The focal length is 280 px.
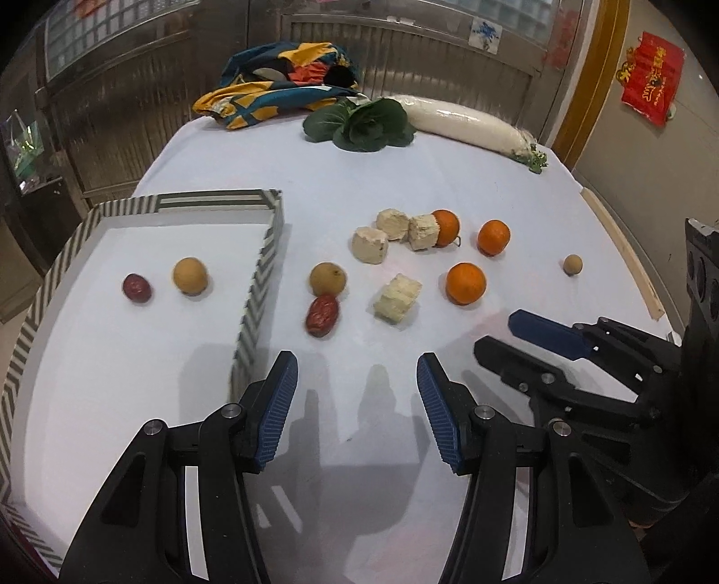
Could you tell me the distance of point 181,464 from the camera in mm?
61

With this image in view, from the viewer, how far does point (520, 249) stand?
260 mm

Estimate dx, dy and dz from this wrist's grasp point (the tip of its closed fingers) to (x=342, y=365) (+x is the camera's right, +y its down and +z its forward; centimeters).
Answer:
(-0.8, 1.0, 3.8)

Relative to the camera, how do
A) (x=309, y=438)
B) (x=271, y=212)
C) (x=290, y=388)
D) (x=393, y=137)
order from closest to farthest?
(x=290, y=388)
(x=309, y=438)
(x=271, y=212)
(x=393, y=137)

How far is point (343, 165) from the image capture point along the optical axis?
1.028ft

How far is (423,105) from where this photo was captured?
0.38 meters

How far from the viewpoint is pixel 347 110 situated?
1.185 feet

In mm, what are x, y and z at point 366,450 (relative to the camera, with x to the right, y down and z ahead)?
(6, 89, 138)

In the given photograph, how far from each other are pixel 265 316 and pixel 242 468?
12.8cm

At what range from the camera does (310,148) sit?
336 millimetres

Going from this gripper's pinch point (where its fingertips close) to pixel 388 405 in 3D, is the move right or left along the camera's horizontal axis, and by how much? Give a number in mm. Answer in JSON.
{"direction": "right", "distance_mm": 20}

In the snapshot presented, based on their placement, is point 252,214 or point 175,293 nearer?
point 175,293

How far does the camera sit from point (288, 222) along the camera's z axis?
24.1 cm

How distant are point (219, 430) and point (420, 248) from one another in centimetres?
20.5

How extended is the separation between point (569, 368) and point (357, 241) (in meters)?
0.21

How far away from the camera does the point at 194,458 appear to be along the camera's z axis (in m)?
0.06

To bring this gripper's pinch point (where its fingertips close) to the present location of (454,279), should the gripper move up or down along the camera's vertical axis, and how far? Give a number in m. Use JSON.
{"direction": "up", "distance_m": 0.045}

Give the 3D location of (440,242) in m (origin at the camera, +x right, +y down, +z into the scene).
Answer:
(0.074, -0.045, 0.234)

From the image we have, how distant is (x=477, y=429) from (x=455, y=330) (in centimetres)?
12.8

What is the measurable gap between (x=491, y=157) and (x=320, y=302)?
0.43 metres

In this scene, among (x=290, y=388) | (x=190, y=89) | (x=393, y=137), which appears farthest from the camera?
(x=190, y=89)

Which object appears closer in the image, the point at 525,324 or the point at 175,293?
the point at 525,324

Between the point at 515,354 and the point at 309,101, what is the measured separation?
19.13 inches

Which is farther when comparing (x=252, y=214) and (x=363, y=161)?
(x=363, y=161)

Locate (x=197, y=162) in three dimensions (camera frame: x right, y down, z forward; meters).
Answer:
(-0.220, -0.181, 0.305)

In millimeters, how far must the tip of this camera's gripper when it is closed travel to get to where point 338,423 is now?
44

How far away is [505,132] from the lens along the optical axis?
39.0 centimetres
